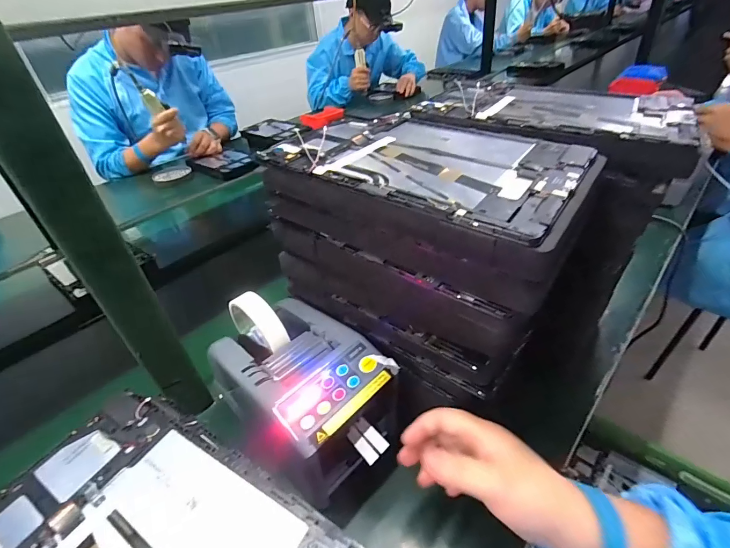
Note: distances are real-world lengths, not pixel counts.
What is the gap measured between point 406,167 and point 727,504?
1.074m

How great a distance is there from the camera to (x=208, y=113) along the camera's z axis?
1.532 metres

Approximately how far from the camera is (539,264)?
0.208m

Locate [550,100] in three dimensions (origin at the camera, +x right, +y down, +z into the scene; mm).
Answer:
(201, -188, 401)

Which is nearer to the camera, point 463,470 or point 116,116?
point 463,470

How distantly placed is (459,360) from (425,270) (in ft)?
0.286

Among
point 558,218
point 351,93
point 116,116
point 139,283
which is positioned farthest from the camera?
point 351,93

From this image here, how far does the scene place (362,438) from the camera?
1.052ft

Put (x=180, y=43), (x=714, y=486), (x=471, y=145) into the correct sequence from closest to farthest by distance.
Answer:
(x=471, y=145), (x=714, y=486), (x=180, y=43)

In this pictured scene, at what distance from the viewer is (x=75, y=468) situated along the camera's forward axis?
0.257 meters

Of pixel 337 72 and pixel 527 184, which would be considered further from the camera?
pixel 337 72

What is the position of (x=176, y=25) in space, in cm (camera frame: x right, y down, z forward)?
(-58.3, -77.0, 115.1)

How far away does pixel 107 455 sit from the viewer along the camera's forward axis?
26.3cm

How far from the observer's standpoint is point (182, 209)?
4.566 ft

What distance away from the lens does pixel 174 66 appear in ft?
4.563

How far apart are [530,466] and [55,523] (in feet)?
0.991

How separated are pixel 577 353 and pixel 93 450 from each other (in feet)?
1.600

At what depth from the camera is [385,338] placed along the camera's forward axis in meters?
0.358

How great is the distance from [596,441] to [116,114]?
178.5 centimetres

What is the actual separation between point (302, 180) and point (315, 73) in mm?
1866

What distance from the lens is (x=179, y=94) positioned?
1428 millimetres

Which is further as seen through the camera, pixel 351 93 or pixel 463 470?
pixel 351 93

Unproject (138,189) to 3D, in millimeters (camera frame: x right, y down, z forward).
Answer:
(-810, -301, 1329)
